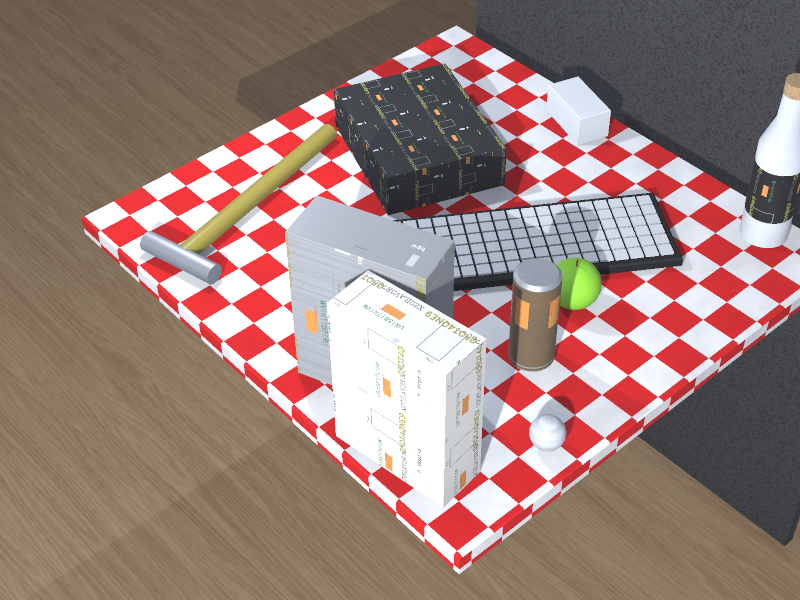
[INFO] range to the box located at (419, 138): 5.7 ft
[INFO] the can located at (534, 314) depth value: 4.8 ft
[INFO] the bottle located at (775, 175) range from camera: 5.3 ft
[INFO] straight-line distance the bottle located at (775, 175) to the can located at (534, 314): 1.2 ft
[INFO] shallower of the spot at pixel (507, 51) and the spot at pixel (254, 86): the spot at pixel (507, 51)
